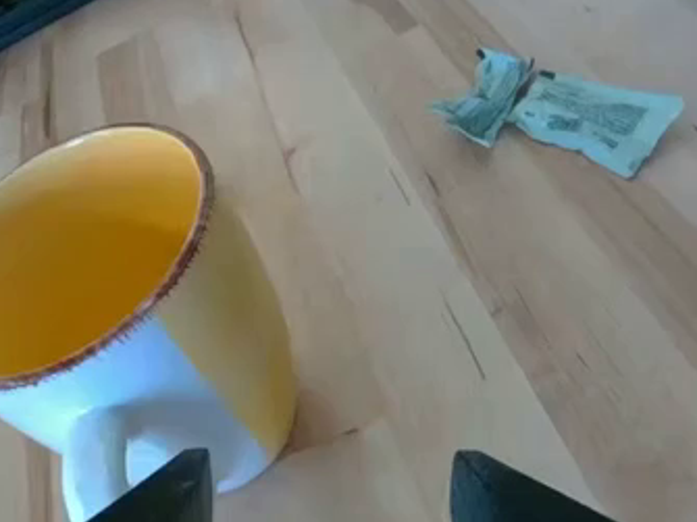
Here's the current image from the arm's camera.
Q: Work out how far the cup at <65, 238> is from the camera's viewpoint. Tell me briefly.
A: Close to 20.3 centimetres.
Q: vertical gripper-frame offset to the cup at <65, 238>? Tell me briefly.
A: 2.1 centimetres up in the wrist view.
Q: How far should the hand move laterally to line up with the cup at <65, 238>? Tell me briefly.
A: Maybe 7.3 centimetres left.
